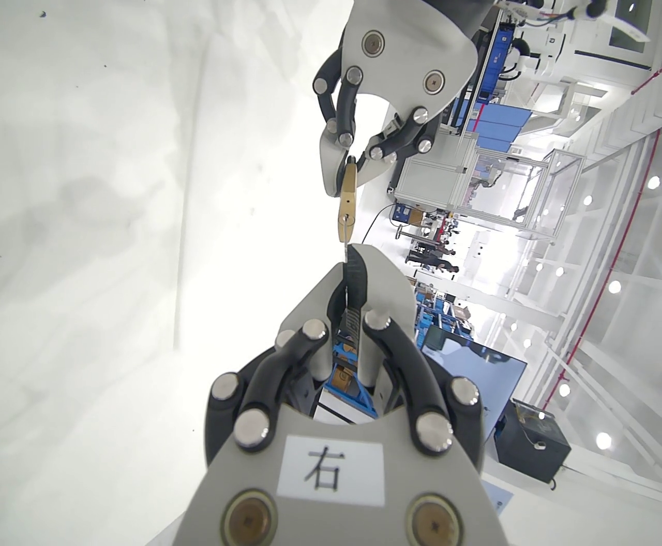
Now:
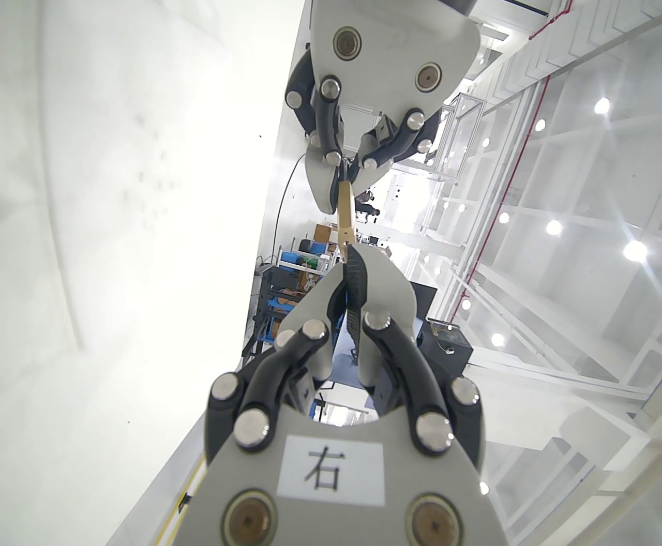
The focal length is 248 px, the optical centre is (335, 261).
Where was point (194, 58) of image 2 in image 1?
[299, 116]
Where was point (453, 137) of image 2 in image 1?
[547, 194]
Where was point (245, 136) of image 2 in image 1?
hidden
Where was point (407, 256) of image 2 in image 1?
[489, 321]
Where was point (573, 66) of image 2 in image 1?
out of view
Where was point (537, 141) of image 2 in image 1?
[651, 200]
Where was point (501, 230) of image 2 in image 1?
[611, 302]
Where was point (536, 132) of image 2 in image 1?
[649, 190]
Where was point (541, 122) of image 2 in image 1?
[654, 179]
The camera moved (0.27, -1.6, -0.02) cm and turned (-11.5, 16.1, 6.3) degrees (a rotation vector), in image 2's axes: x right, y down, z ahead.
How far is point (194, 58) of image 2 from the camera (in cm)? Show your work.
Same point in image 1: (299, 116)
Lens distortion: too large to triangulate
Estimated depth ≈ 22.6 cm
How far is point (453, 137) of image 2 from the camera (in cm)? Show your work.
Same point in image 1: (547, 194)
Lens distortion: too large to triangulate
Estimated depth ≈ 322.6 cm
